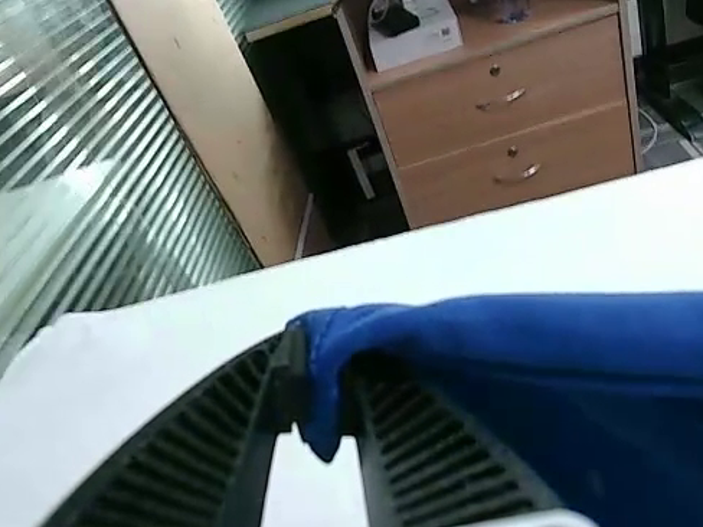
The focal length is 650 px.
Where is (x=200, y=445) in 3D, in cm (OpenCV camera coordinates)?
(-2.2, 2.7, 9.7)

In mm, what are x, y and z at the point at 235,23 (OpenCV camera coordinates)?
(-356, -737, 1979)

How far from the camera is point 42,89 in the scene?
1.04 metres

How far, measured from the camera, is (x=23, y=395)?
0.66 metres

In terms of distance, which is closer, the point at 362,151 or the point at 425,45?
the point at 425,45

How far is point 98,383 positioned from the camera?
0.64 metres

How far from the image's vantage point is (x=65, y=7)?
3.745 ft

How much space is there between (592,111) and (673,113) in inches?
24.11

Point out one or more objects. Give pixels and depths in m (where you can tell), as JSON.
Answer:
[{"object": "blue shirt", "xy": [582, 369]}, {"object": "board", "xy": [202, 94], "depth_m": 1.543}]

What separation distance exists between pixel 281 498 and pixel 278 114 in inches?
70.36

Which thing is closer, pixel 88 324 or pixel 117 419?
pixel 117 419

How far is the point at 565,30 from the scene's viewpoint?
57.07 inches

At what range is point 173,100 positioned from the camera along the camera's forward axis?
139.4cm

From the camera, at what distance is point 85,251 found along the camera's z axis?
1050mm

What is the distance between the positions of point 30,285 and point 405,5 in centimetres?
110.4

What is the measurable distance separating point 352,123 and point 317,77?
19.4cm

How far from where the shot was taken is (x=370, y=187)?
7.463ft
